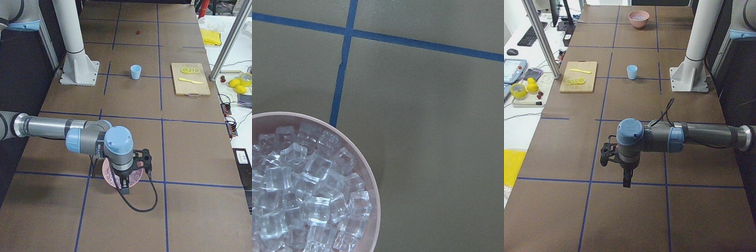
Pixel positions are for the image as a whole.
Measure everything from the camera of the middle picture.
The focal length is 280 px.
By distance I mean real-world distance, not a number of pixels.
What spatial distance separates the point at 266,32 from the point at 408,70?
0.655ft

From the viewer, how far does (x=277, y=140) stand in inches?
13.04

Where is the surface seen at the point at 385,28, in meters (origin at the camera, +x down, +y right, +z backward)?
(-0.134, 0.010, -0.381)

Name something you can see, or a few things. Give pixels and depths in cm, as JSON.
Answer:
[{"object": "ice", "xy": [295, 200], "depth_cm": 31.8}, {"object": "pink bowl", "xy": [277, 117], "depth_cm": 28.7}]

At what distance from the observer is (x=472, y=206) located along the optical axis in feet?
1.255

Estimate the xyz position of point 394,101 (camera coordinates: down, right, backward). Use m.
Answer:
(-0.034, 0.023, -0.380)

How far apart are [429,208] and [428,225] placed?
0.023 metres

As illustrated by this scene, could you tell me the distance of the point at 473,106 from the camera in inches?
15.14

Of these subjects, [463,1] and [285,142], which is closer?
[285,142]

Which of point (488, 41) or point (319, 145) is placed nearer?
point (319, 145)

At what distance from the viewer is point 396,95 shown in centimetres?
38.0

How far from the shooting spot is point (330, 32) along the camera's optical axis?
0.378 metres

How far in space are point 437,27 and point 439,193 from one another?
0.229 m

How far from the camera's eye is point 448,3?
0.385 metres

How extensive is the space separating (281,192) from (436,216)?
20.6 cm

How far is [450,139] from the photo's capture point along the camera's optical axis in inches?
15.07

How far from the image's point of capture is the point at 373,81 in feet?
1.245
